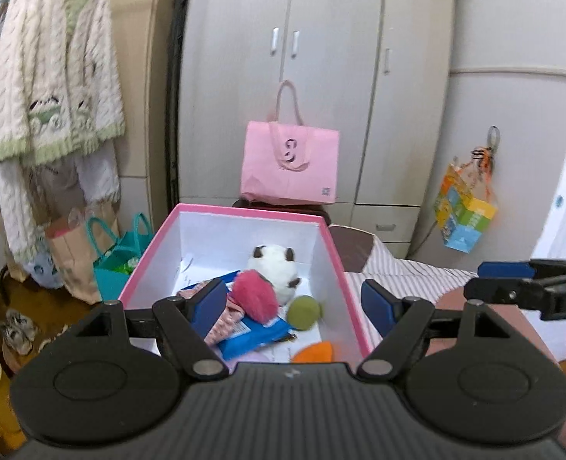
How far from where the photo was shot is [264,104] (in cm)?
91.2

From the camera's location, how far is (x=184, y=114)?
893 mm

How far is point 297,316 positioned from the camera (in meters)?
0.32

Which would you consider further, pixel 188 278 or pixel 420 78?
pixel 420 78

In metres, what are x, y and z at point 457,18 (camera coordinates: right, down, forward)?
(0.748, -0.900, 0.810)

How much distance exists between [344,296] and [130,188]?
111.5cm

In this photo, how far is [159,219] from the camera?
122.2 centimetres

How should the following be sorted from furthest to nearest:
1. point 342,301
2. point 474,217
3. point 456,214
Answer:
1. point 456,214
2. point 474,217
3. point 342,301

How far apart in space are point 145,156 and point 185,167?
8.69 inches

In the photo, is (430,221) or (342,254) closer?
(342,254)

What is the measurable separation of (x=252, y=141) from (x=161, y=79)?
0.53 meters

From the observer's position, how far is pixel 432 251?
1.11 meters

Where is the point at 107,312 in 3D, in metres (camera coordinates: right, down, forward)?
(-0.059, 0.028, 0.081)

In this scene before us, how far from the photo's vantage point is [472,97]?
2.722 feet

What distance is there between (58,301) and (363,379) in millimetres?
1489

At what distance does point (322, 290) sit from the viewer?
33.9cm

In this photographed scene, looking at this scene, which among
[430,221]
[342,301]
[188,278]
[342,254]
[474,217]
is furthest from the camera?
[430,221]

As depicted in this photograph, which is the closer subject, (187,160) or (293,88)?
(293,88)

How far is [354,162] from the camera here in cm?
105.1

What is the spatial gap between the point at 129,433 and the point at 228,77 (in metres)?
0.99

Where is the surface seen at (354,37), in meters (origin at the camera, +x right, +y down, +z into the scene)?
(0.248, -0.675, 0.826)

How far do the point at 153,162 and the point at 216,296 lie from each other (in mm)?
1135

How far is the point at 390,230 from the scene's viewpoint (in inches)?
48.45
